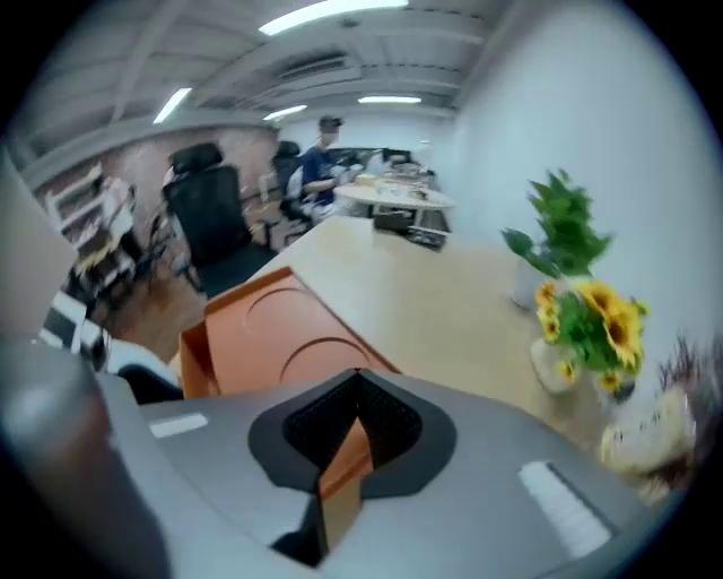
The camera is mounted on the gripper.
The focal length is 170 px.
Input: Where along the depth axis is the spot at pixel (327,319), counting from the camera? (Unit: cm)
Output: 18.6 cm.
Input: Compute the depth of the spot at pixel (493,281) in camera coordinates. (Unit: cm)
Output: 37.0 cm.
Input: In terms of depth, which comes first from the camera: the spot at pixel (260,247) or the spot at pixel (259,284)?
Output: The spot at pixel (259,284).
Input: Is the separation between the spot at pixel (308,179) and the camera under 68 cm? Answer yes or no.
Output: No.
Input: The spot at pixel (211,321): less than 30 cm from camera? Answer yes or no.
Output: Yes.
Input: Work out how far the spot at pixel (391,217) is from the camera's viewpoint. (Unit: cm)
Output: 54.1 cm.
